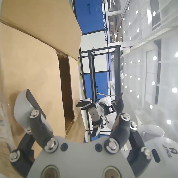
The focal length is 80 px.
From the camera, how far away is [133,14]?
4.379 m

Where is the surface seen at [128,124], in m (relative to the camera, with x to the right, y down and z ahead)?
(0.038, 0.034, 0.078)

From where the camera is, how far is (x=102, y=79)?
3190mm

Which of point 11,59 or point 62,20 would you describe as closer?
point 11,59

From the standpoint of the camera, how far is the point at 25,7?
0.285 feet

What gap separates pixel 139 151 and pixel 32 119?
0.099 meters

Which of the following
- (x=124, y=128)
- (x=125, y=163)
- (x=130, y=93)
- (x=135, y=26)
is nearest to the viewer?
(x=125, y=163)

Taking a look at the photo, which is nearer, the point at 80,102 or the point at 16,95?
the point at 16,95

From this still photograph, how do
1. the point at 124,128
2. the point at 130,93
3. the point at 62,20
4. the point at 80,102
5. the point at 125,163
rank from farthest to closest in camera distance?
the point at 130,93
the point at 80,102
the point at 62,20
the point at 124,128
the point at 125,163

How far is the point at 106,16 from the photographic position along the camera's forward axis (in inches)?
103.60

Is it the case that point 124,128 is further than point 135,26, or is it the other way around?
point 135,26

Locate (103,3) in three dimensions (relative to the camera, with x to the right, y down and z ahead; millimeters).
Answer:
(481, -2779, 2518)

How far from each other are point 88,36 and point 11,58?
333.5cm

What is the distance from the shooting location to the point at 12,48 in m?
0.085

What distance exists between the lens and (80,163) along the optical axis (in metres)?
0.050

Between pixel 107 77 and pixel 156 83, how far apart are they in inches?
150.25

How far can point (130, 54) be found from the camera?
5297mm

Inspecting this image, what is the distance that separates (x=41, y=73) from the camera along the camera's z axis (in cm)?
13.2

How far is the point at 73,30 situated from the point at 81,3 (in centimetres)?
362.7

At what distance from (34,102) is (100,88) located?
10.662 ft

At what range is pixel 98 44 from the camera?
2.886 meters

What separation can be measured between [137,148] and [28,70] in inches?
6.23

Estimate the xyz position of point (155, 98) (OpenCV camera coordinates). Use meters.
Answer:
(4.022, 0.543, 5.013)
